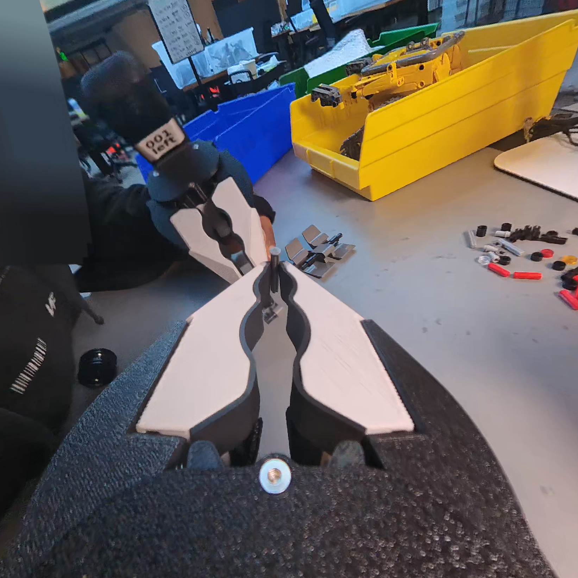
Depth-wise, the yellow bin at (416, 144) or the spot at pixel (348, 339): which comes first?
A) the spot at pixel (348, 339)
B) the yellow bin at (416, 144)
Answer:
A) the spot at pixel (348, 339)
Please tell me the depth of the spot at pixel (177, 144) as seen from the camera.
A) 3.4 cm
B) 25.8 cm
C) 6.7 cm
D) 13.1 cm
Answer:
B) 25.8 cm
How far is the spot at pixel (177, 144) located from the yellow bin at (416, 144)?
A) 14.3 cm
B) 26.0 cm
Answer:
B) 26.0 cm
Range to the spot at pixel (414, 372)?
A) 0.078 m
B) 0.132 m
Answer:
A) 0.078 m
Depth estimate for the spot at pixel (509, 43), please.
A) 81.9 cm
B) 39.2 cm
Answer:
B) 39.2 cm
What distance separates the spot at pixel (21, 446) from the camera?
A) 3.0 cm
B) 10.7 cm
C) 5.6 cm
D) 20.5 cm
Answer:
D) 20.5 cm
